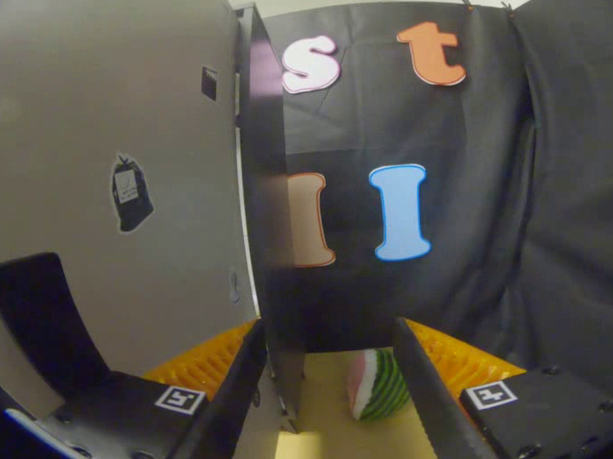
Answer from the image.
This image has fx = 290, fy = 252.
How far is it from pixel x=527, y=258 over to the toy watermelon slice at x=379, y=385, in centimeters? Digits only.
54.7
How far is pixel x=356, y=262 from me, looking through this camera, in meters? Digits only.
0.774
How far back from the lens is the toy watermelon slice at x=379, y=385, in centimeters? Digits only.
50.3
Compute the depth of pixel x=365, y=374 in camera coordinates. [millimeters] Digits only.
544
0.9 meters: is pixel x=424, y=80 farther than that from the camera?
no
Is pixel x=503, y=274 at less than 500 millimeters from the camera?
no
